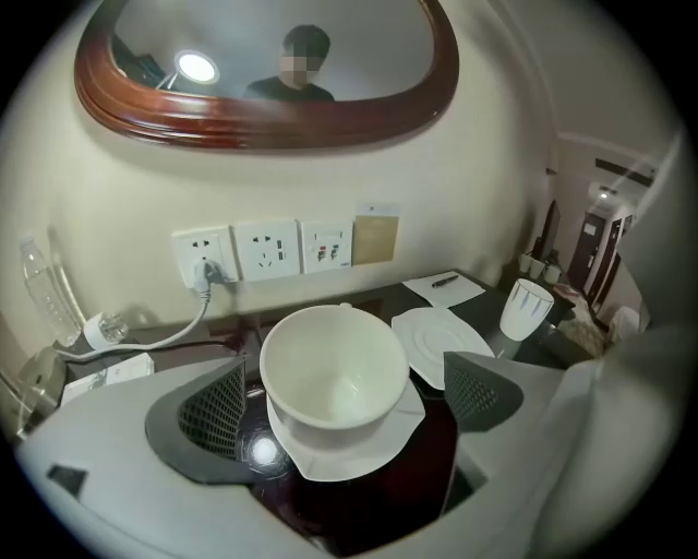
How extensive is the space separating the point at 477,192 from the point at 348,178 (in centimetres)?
44.1

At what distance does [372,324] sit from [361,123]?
0.268 meters

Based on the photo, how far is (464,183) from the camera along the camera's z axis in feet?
1.169

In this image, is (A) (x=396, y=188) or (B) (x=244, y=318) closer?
(B) (x=244, y=318)

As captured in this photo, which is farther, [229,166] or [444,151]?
[444,151]

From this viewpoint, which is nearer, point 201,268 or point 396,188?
point 201,268

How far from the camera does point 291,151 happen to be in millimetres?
191

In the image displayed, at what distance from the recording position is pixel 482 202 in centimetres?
42.7

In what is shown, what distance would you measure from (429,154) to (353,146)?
182mm

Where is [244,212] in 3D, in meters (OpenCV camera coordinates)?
(-0.140, -0.088, 0.199)

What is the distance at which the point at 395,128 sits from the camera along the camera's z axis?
209 millimetres

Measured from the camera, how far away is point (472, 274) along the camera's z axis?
0.585m

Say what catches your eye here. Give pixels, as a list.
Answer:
- white scalloped saucer (350,458)
- white ceramic cup (334,371)

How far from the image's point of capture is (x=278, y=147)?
0.547 ft

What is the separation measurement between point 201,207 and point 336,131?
0.693ft

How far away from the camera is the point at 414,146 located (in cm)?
26.1

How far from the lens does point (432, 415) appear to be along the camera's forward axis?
12.4 centimetres

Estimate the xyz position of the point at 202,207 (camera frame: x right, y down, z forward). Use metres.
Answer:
(-0.193, -0.092, 0.170)
